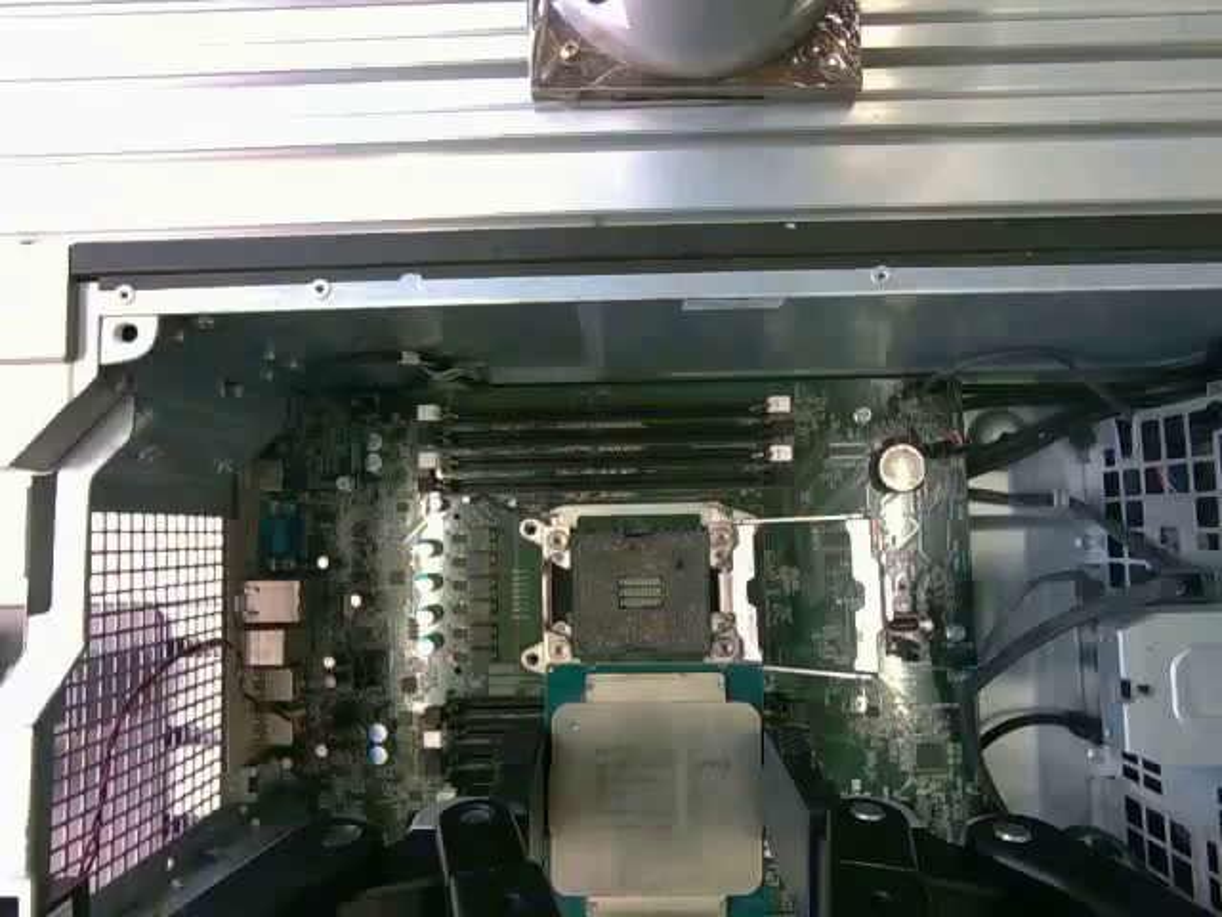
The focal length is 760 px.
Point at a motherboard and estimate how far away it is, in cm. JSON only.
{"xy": [472, 535], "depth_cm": 33.0}
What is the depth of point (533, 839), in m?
0.121
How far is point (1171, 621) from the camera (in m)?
0.242
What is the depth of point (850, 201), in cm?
35.6
